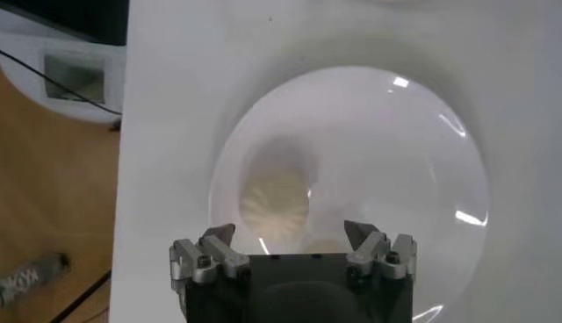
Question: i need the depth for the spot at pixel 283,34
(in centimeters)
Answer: roughly 33.7 centimeters

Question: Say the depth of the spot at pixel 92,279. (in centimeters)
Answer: roughly 110.7 centimeters

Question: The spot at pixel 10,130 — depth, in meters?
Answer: roughly 1.067 meters

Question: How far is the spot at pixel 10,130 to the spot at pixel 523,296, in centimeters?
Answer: roughly 152.3 centimeters

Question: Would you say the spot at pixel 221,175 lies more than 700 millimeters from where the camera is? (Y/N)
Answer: N

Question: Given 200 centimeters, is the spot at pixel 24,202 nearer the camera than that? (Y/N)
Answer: Y

